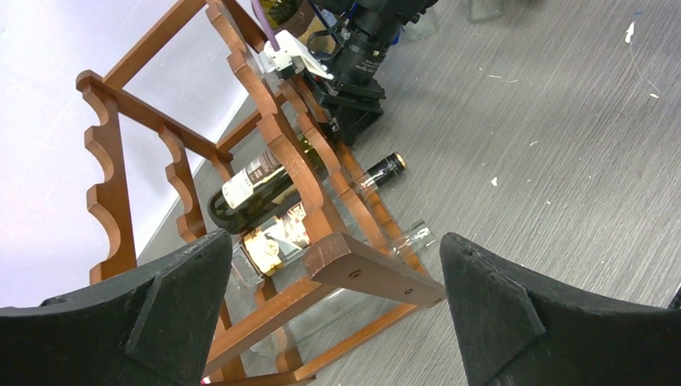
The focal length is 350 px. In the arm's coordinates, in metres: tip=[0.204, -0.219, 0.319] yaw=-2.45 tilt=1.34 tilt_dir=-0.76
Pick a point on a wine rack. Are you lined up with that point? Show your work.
Wine rack: pixel (336, 257)
Where the gripper would land if lowered straight down: (461, 310)
Error right in the image ≈ -0.019 m
Error up in the image ≈ 0.002 m
Image right, in the arm's axes = (cos(yaw), sin(yaw)) = (cos(-2.45), sin(-2.45)) = (-0.770, -0.638)
Image up, in the arm's axes = (-sin(yaw), cos(yaw)) = (0.638, -0.770)
Move = error right · image right + error up · image up = -0.019 · (-0.770, -0.638) + 0.002 · (0.638, -0.770) = (0.016, 0.011) m
Target = tip + move = (0.204, -0.219) + (0.016, 0.011) = (0.220, -0.208) m
Distance to move = √(0.016² + 0.011²) = 0.019 m
Lined up (within 0.02 m)? 0.019 < 0.02, so yes
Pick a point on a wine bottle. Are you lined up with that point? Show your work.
Wine bottle: pixel (271, 247)
Where the gripper would land if lowered straight down: (461, 310)
Error right in the image ≈ -0.215 m
Error up in the image ≈ 0.082 m
Image right, in the arm's axes = (cos(yaw), sin(yaw)) = (cos(-2.45), sin(-2.45)) = (-0.770, -0.638)
Image up, in the arm's axes = (-sin(yaw), cos(yaw)) = (0.638, -0.770)
Move = error right · image right + error up · image up = -0.215 · (-0.770, -0.638) + 0.082 · (0.638, -0.770) = (0.218, 0.074) m
Target = tip + move = (0.204, -0.219) + (0.218, 0.074) = (0.422, -0.145) m
Distance to move = √(0.218² + 0.074²) = 0.230 m
Lined up (within 0.02 m)? 0.230 ≥ 0.02, so no
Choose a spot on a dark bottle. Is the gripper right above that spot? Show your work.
Dark bottle: pixel (258, 195)
Where the gripper would land if lowered straight down: (461, 310)
Error right in the image ≈ -0.244 m
Error up in the image ≈ 0.163 m
Image right, in the arm's axes = (cos(yaw), sin(yaw)) = (cos(-2.45), sin(-2.45)) = (-0.770, -0.638)
Image up, in the arm's axes = (-sin(yaw), cos(yaw)) = (0.638, -0.770)
Move = error right · image right + error up · image up = -0.244 · (-0.770, -0.638) + 0.163 · (0.638, -0.770) = (0.292, 0.030) m
Target = tip + move = (0.204, -0.219) + (0.292, 0.030) = (0.496, -0.189) m
Distance to move = √(0.292² + 0.030²) = 0.294 m
Lined up (within 0.02 m)? 0.294 ≥ 0.02, so no
